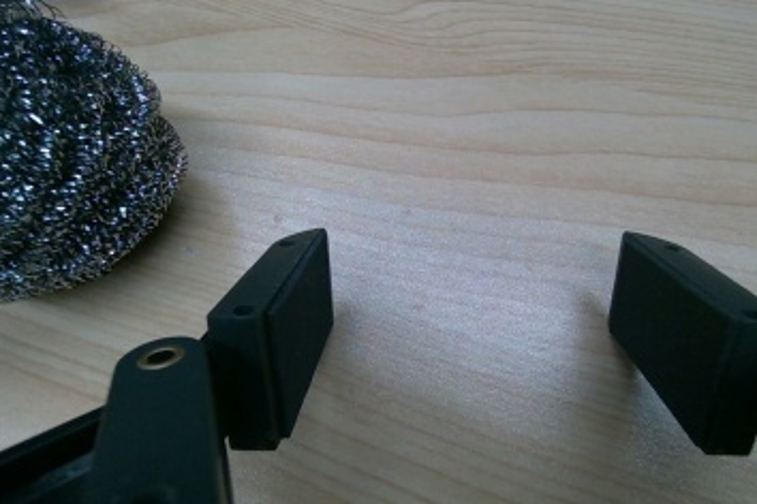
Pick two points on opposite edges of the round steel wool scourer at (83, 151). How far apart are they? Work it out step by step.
Actual span ≈ 5.0 cm
Edge pixels: (83, 33), (83, 280)
Apparent span = 280 - 33 = 247 px
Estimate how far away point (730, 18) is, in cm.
16.0
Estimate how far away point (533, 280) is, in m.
0.11
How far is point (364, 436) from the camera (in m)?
0.09
